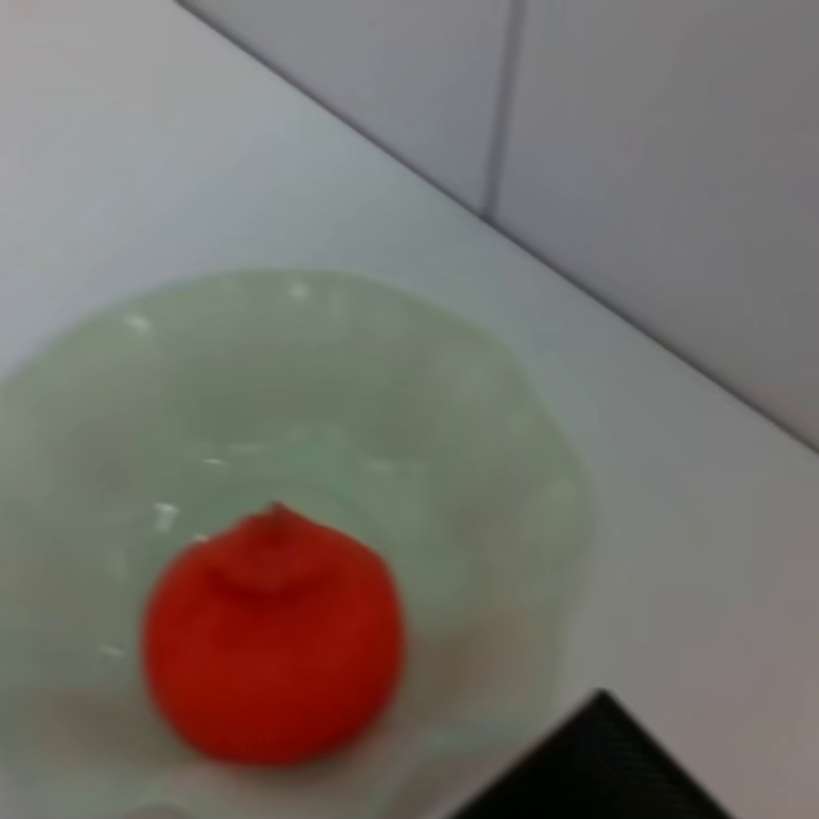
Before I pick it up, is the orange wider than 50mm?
Yep
